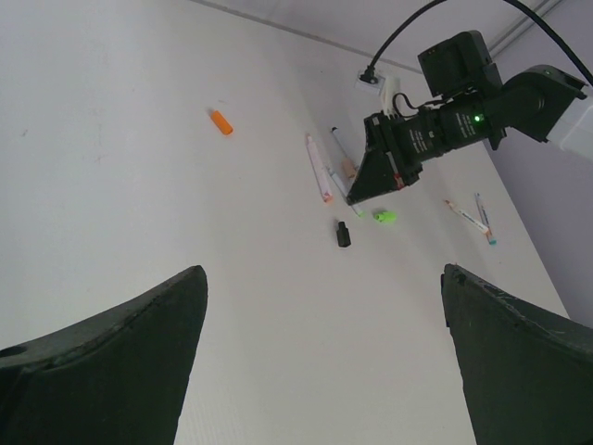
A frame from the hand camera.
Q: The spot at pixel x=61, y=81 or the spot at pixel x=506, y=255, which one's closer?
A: The spot at pixel x=61, y=81.
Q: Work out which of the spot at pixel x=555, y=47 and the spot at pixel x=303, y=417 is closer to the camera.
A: The spot at pixel x=303, y=417.
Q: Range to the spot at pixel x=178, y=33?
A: 532 mm.
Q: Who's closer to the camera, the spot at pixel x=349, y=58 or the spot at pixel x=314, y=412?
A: The spot at pixel x=314, y=412.
